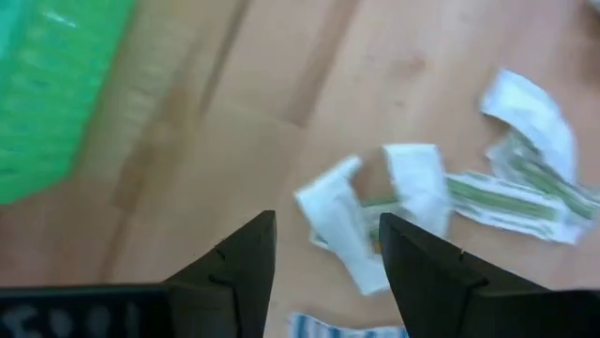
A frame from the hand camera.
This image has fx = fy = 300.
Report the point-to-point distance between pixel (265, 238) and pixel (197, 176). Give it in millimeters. 62 mm
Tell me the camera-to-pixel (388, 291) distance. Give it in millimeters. 137 mm
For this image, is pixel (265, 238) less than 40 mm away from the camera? no
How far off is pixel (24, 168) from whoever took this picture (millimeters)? 98 mm
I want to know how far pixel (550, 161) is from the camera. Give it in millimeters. 130 mm
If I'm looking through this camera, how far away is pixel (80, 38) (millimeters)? 99 mm
